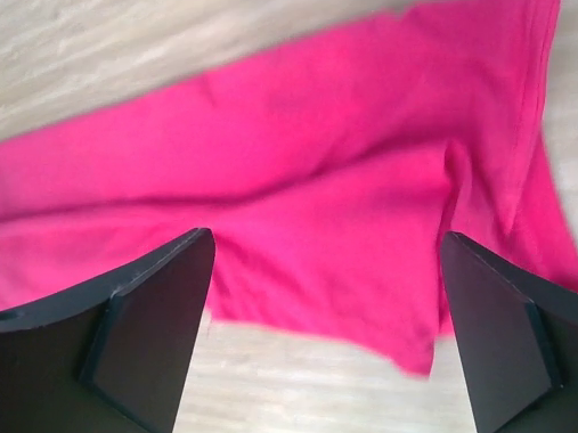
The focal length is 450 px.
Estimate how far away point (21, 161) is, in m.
0.421
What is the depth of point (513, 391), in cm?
9.0
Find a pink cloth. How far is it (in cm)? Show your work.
Pixel: (332, 152)
Opposite edges: (232, 64), (329, 335)
Size in the image = √((329 - 232)² + (335 - 64)²) = 288 px
True size ≈ 18.9 cm
Distance = focal length · true size / size in the image = 450 · 18.9 / 288 = 29.5 cm
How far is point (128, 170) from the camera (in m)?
0.354
